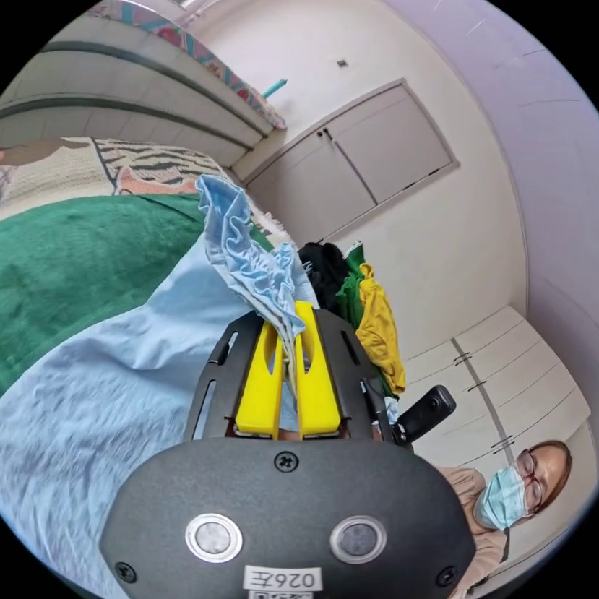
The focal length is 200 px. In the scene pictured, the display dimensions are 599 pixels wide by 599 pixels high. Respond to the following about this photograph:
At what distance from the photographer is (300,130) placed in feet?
7.75

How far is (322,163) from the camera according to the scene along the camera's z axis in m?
2.56

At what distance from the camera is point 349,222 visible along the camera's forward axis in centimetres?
294.3

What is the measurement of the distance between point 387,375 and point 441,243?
10.534ft

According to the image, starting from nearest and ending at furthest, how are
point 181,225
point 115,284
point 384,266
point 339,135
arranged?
point 115,284 → point 181,225 → point 339,135 → point 384,266

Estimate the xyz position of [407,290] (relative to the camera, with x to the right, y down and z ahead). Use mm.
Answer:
(1911, -163, 3320)

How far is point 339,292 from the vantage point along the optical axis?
644 mm

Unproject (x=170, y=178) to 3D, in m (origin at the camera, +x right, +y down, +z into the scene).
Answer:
(-0.499, -0.479, 0.625)

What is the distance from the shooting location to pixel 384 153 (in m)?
2.37

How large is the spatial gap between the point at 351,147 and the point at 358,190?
2.101 feet

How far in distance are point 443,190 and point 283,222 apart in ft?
8.46

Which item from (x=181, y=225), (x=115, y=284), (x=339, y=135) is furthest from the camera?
(x=339, y=135)

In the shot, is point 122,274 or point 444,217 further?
point 444,217

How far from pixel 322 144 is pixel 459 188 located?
2232mm

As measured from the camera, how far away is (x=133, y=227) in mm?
412

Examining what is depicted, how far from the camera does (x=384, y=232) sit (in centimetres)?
293.1

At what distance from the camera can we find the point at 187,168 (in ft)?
2.49

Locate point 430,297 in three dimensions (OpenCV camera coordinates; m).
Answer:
(2.413, -0.056, 3.334)

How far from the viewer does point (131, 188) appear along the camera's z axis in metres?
0.43

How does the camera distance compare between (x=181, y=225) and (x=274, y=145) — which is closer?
(x=181, y=225)

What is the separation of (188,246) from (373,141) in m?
3.04

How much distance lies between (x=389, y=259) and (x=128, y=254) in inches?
132.29

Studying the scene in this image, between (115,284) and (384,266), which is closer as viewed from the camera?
(115,284)
